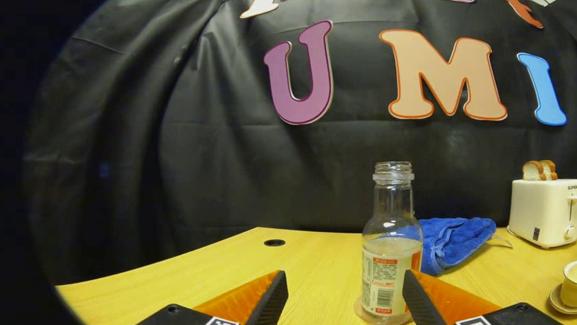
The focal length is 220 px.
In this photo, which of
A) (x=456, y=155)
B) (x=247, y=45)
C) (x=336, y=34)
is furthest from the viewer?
(x=247, y=45)

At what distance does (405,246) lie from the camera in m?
0.154

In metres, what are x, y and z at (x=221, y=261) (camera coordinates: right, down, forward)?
(-0.146, 0.215, 0.390)

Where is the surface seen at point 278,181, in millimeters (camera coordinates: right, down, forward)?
(-27, 56, 599)

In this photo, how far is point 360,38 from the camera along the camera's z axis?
514 mm

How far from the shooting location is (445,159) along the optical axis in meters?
0.428

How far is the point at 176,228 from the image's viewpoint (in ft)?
2.203

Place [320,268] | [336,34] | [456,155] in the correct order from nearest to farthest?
[320,268] → [456,155] → [336,34]

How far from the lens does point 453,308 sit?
63mm

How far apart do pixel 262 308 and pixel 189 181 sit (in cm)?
65.4

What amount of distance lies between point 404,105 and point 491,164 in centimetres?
28.8

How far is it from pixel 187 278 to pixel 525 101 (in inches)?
36.65

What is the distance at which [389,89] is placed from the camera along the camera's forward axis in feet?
1.574

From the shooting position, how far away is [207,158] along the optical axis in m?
0.671

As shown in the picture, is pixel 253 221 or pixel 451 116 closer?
pixel 451 116

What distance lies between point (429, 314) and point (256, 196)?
58.3 centimetres

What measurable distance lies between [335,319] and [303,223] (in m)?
0.395

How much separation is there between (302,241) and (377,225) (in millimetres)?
359

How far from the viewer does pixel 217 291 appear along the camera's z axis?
266mm

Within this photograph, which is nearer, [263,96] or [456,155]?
[456,155]

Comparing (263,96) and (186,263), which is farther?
(263,96)

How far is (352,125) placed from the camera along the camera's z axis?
0.518 metres

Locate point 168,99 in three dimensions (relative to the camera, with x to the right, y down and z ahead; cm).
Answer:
(-46.2, -26.8, 70.9)
